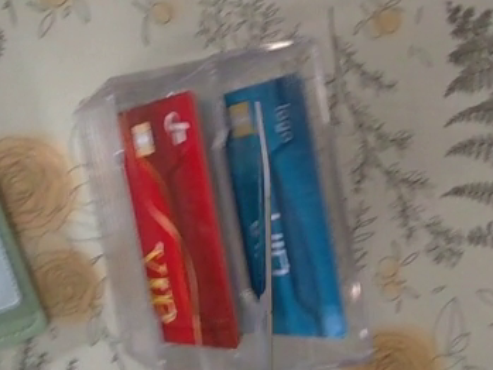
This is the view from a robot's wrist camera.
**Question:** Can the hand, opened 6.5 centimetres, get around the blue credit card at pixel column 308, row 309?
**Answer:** yes

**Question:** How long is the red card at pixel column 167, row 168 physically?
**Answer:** approx. 8.4 centimetres

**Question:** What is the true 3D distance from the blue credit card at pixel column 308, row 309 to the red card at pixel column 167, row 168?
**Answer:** approx. 6.7 centimetres

